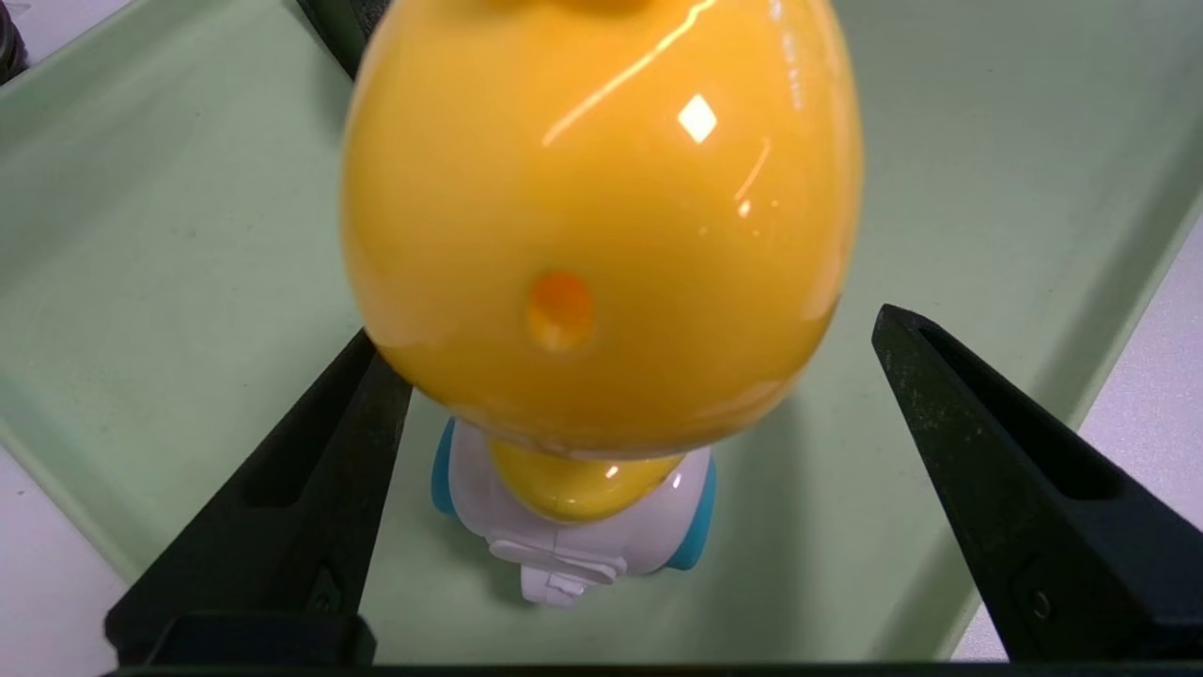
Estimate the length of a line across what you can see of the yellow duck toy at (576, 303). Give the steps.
Real size ≈ 4.7 cm
Edge pixels: (357, 303), (836, 303)
Size in pixels = 836 - 357 = 479 px
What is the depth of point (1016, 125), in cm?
18.2
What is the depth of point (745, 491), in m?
0.143
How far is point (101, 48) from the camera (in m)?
0.175
